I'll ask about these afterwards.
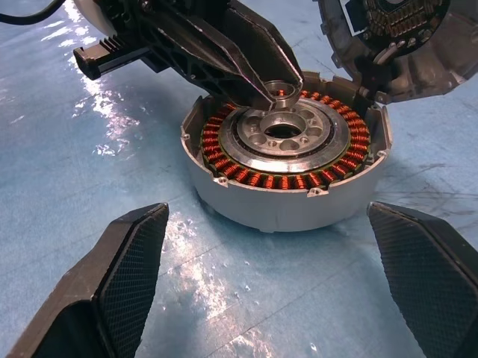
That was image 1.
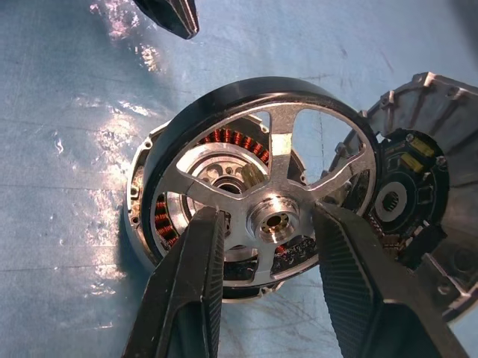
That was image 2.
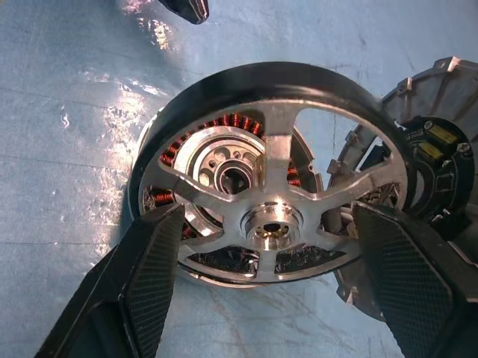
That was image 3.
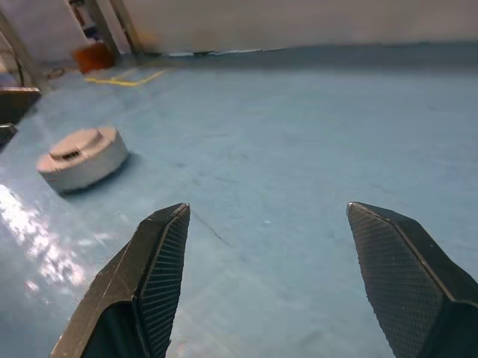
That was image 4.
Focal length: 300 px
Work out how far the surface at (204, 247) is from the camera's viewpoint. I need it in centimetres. 21.5 cm.
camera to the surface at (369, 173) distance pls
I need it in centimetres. 23.5 cm.
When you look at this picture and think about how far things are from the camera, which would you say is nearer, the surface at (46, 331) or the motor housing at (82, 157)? The surface at (46, 331).
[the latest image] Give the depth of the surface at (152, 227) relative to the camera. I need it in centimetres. 8.0 cm.
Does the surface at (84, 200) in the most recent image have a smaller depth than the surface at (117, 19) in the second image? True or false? False.
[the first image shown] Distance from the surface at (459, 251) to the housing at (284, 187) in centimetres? 6.1 cm.
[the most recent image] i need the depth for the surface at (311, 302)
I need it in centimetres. 16.2 cm.
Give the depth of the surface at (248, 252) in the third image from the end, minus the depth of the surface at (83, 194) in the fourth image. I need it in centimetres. -20.6 cm.
